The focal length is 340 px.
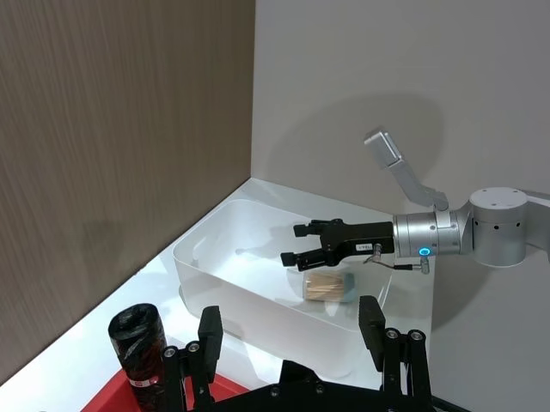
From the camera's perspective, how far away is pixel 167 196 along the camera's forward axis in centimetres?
63.6

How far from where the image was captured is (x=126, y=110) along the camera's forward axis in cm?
49.4

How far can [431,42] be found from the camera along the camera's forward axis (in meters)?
0.624

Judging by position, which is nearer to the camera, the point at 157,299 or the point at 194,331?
the point at 194,331

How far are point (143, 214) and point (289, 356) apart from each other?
33.8 centimetres

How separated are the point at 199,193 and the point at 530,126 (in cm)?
65.6

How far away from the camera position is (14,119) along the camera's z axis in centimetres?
35.8

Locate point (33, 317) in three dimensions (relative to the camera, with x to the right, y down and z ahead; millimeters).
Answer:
(-320, 153, 442)

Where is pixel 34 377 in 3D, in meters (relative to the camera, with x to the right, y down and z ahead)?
(-0.315, 0.230, 0.438)

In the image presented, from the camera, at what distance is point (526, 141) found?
62.7cm

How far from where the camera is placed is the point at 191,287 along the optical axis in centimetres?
48.9

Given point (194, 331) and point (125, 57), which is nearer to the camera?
point (125, 57)

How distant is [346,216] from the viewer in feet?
2.610

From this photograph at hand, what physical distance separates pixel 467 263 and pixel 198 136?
0.673 metres

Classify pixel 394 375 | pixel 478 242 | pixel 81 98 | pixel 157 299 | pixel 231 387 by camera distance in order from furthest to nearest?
pixel 157 299
pixel 81 98
pixel 478 242
pixel 231 387
pixel 394 375

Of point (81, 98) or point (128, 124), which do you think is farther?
point (128, 124)

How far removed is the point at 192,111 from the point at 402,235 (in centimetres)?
43.9

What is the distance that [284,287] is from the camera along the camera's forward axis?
590mm

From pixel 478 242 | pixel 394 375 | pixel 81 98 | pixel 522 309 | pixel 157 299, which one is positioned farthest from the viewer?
pixel 522 309

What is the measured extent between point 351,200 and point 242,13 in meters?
0.486

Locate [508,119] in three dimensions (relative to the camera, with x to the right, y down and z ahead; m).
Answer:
(0.432, -0.152, 0.624)

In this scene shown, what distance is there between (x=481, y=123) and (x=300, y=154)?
393 mm

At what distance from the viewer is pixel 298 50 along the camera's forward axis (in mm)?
741
